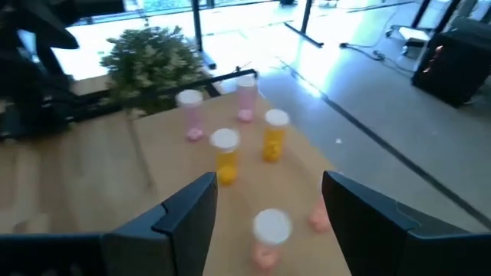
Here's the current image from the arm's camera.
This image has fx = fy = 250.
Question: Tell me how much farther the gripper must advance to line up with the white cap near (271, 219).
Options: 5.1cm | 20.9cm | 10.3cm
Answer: 5.1cm

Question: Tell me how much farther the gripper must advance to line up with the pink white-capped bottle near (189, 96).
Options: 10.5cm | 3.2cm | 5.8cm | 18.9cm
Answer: 18.9cm

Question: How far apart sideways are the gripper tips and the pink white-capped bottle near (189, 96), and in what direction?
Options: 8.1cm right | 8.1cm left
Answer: 8.1cm left

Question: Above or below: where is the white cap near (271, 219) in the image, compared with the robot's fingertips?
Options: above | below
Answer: below

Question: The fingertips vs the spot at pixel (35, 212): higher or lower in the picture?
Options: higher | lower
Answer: higher

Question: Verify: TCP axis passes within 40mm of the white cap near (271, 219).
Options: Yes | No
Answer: No

